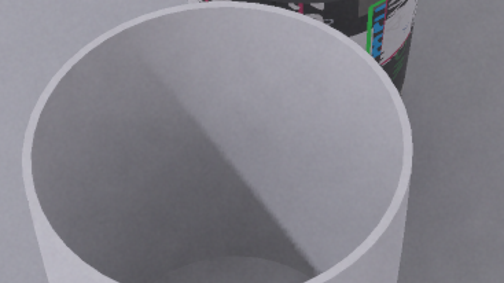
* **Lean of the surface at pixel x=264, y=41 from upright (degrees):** 0 deg
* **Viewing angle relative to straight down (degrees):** 38 deg
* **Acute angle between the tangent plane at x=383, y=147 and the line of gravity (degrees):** 0 deg
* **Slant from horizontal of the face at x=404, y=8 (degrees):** 88 deg
